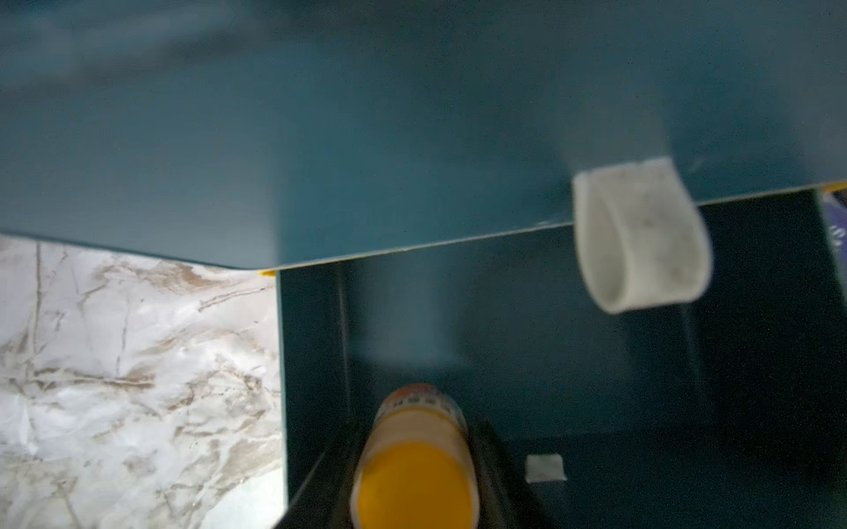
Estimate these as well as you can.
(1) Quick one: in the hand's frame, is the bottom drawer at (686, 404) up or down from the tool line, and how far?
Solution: 4 centimetres down
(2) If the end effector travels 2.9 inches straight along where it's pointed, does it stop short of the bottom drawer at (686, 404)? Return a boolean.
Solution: False
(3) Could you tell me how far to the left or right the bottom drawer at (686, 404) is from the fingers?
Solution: 13 centimetres right
